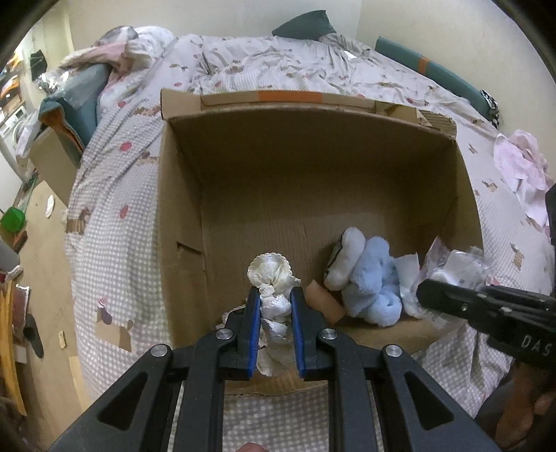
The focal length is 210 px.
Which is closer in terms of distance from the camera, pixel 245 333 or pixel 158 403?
pixel 158 403

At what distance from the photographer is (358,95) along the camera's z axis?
18.21 inches

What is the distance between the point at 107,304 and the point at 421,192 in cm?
41.8

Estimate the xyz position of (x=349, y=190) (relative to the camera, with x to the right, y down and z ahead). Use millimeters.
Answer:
(87, -54, 238)

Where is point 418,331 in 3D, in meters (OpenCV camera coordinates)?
(0.125, 0.083, 0.143)

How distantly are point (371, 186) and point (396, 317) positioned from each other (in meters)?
0.16

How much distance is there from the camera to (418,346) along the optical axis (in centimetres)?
12.0

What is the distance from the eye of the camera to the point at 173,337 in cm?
9.9

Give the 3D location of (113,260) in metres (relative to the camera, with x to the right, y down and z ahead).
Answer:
(-0.206, 0.030, 0.213)

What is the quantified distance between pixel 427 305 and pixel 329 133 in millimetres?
152

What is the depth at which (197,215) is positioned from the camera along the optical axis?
19.9 cm

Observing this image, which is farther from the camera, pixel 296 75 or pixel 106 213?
pixel 296 75

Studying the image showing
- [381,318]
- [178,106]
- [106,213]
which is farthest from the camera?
[106,213]

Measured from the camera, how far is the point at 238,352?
72mm

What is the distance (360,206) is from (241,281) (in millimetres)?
158

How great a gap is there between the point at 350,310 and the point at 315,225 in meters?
0.10

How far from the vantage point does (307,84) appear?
19.86 inches

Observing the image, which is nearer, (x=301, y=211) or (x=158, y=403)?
(x=158, y=403)

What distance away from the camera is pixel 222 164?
194mm

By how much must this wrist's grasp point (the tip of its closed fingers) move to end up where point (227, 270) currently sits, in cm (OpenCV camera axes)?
(-4.8, -0.1, 7.6)

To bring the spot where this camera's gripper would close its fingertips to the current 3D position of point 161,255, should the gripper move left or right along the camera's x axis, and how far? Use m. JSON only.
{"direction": "left", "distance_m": 0.062}

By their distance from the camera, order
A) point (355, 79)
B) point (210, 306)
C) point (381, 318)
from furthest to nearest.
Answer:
point (355, 79)
point (210, 306)
point (381, 318)

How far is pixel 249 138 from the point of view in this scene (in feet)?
0.52

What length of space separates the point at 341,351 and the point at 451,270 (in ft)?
0.34

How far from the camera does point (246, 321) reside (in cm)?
8.9

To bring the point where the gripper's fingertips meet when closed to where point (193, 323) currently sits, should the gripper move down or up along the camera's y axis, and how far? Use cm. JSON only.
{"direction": "down", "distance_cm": 2.7}

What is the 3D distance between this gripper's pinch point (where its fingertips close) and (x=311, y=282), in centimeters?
8.1
